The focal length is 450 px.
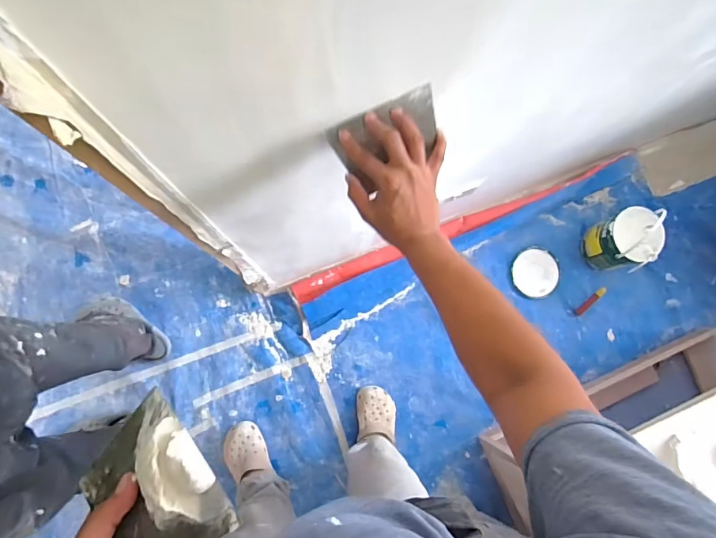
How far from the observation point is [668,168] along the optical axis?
1.494 m

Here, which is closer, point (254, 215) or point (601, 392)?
point (254, 215)

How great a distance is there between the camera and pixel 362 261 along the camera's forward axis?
4.539 feet

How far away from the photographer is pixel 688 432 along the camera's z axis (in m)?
0.841

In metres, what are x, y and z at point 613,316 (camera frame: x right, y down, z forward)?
(0.845, 0.156, 1.389)

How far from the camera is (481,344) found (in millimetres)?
455

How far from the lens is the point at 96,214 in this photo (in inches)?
55.49

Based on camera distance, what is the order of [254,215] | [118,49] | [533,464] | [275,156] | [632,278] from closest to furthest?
[533,464] < [118,49] < [275,156] < [254,215] < [632,278]

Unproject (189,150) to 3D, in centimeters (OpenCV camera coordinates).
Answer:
(-17.4, -12.2, 50.9)

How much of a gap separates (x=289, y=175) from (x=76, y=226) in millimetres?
1010

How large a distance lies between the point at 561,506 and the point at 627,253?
3.943ft

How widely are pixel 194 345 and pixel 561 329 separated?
45.40 inches

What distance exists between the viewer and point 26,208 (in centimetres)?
141.4

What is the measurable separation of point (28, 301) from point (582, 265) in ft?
5.435

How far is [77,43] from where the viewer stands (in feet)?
1.103

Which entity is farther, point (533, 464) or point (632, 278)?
point (632, 278)

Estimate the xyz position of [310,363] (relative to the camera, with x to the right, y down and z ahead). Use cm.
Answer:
(-13.8, 29.3, 136.6)

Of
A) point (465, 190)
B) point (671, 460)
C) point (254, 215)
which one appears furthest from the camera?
point (465, 190)

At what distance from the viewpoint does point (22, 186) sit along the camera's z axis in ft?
4.675

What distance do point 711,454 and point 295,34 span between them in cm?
111.0

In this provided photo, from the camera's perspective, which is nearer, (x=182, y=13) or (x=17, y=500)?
(x=182, y=13)

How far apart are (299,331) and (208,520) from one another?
105.1cm

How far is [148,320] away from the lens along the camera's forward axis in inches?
54.29
